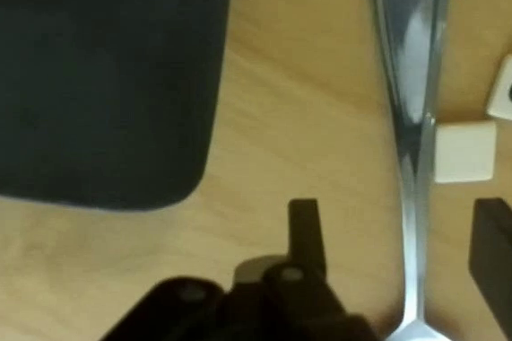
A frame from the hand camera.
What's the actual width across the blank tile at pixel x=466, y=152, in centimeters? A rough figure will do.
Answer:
2 centimeters.
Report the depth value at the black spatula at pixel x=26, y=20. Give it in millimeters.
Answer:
154 millimeters.
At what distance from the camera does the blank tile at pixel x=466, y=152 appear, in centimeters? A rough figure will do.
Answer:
20 centimeters.
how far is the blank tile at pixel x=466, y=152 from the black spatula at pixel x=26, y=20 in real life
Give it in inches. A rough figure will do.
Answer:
5 inches.
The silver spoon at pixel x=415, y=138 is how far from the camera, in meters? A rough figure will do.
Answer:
0.20 meters.
